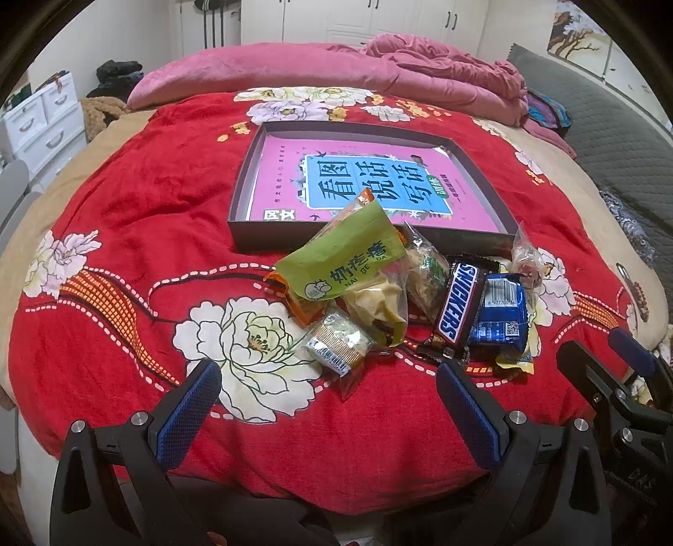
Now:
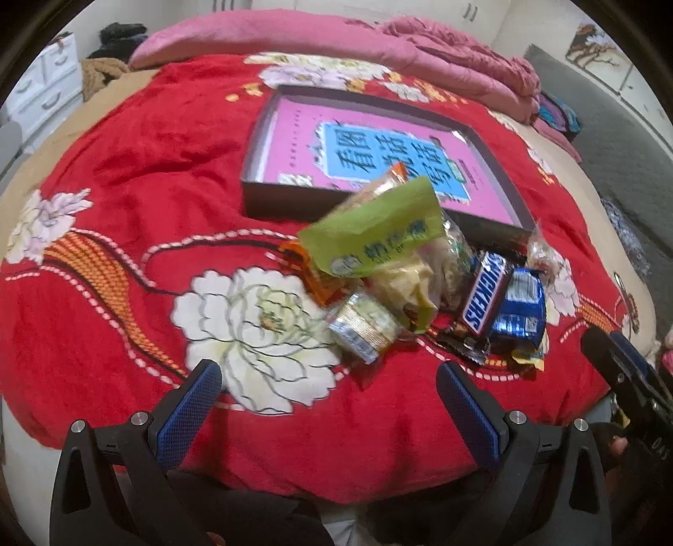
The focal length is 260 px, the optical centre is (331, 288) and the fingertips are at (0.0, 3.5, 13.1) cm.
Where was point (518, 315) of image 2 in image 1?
[497, 321]
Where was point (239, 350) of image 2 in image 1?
[230, 367]
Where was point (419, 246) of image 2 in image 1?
[384, 266]
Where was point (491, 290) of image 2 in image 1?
[464, 300]
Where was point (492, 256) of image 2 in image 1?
[464, 267]
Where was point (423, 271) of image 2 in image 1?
[388, 288]
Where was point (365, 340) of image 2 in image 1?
[337, 355]
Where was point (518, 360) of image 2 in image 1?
[503, 365]
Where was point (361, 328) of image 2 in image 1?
[333, 345]
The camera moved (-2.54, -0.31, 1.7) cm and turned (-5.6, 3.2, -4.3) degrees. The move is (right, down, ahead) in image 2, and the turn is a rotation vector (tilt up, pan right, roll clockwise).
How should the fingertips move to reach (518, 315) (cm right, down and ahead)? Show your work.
Match in image 1: (497, 321)
Lens distortion: too large to triangulate
Estimated depth ≈ 15.5 cm
Right of the camera ≈ 13.8 cm
Down from the camera ≈ 2.0 cm
Offset = (right, down, depth) - fingertips = (13.8, 2.0, 15.5) - (0.0, 3.5, 13.1) = (13.8, -1.5, 2.4) cm
Between the fingers? no
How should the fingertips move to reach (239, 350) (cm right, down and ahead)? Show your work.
Match in image 1: (230, 367)
Lens distortion: too large to triangulate
Estimated depth ≈ 13.6 cm
Right of the camera ≈ -5.2 cm
Down from the camera ≈ 3.5 cm
Offset = (right, down, depth) - fingertips = (-5.2, 3.5, 13.6) - (0.0, 3.5, 13.1) = (-5.2, 0.0, 0.5) cm
Between the fingers? no
